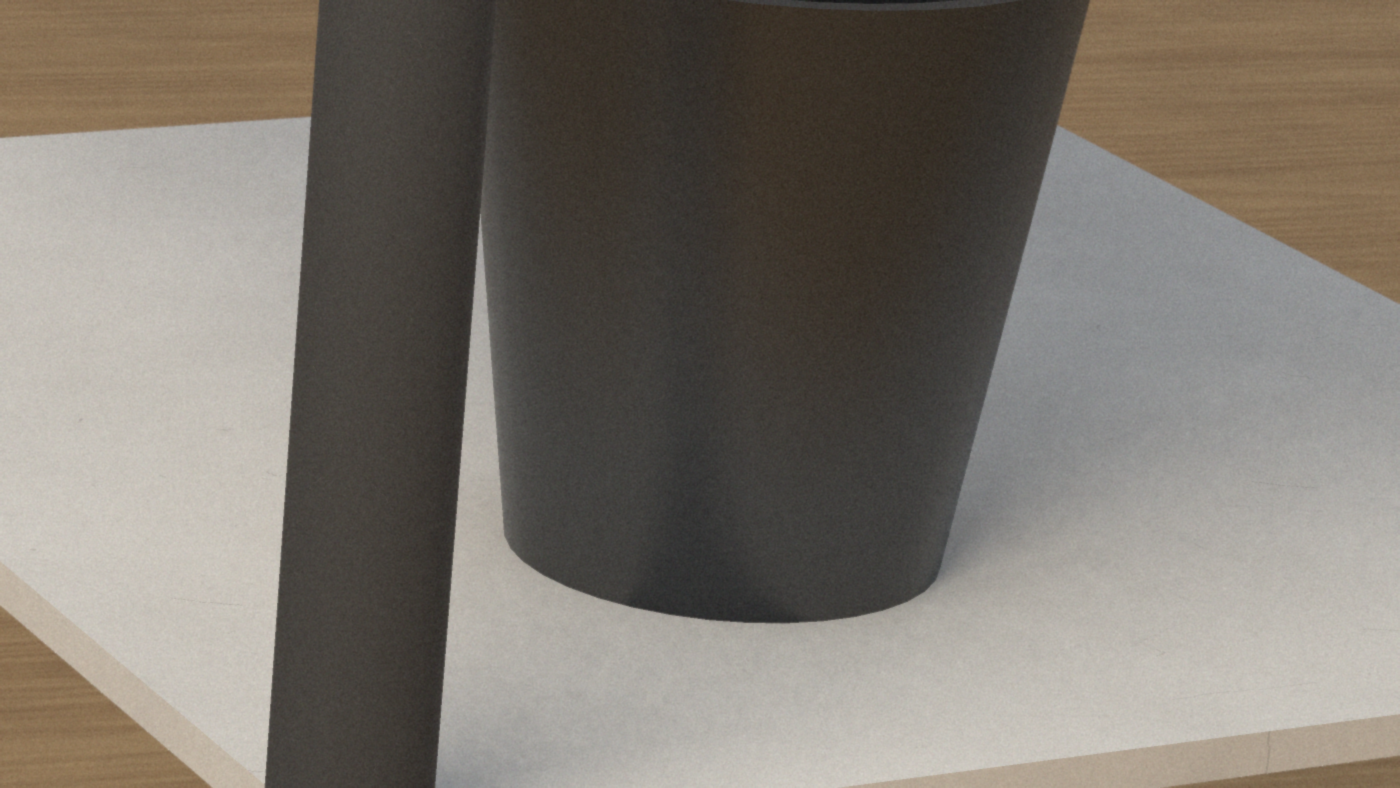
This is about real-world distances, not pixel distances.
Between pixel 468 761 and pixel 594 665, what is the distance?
3.7 centimetres

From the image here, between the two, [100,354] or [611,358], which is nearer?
[611,358]

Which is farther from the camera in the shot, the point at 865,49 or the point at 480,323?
the point at 480,323

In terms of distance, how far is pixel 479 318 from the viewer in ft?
2.93

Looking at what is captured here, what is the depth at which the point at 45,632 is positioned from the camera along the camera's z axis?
2.538ft

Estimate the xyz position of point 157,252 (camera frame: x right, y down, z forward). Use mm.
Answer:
(-78, -20, 910)

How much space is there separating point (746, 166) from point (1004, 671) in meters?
0.07

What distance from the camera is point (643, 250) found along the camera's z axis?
0.77m

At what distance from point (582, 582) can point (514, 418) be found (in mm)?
22

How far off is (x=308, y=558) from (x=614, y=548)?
104 mm

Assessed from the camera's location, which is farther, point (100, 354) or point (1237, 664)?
point (100, 354)

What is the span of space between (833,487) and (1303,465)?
106 millimetres

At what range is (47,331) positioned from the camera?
0.87 m

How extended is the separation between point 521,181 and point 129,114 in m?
1.25

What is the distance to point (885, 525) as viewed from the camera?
2.583 feet

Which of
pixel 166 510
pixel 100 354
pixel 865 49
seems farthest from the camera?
pixel 100 354

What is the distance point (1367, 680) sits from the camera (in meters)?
0.79

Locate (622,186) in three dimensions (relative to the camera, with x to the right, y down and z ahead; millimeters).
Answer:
(-9, -25, 764)

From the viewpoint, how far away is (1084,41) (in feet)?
7.21

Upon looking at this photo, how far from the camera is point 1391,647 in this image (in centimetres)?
79.8

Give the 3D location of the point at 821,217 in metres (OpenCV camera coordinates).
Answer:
(0.015, -0.021, 0.762)

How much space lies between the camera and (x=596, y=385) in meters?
0.78

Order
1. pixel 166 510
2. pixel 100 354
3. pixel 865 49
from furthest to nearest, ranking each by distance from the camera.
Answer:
pixel 100 354 > pixel 166 510 > pixel 865 49
